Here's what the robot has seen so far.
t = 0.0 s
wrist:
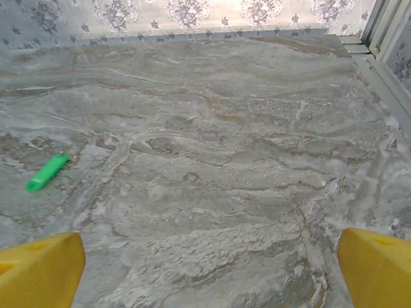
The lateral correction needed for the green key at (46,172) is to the left.
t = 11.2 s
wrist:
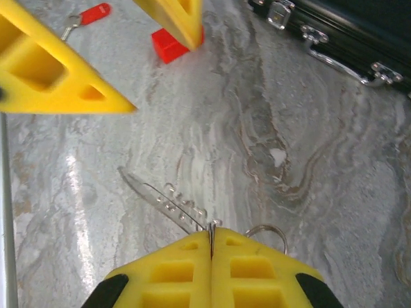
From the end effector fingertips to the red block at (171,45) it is twenty-eight centimetres.
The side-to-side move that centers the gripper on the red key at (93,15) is sixteen centimetres left.
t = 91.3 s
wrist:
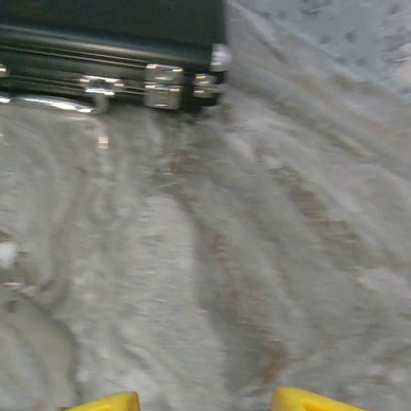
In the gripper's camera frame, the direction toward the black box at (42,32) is up.
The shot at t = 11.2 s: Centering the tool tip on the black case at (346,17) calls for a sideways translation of fifteen centimetres right.
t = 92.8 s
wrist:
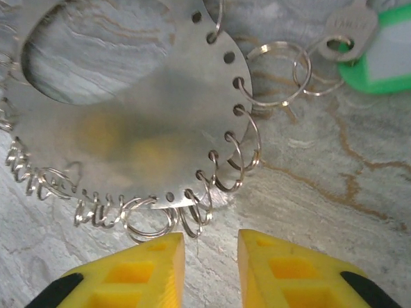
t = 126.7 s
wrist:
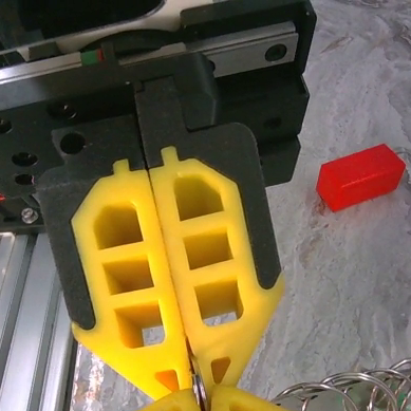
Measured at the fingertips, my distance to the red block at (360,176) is twenty-seven centimetres.
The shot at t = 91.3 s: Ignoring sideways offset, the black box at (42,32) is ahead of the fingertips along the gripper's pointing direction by twenty-eight centimetres.
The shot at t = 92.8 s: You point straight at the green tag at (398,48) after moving five centimetres right and six centimetres up.
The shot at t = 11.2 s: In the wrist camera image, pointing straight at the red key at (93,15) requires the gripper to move up.
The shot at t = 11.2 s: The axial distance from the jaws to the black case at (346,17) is twenty-six centimetres.
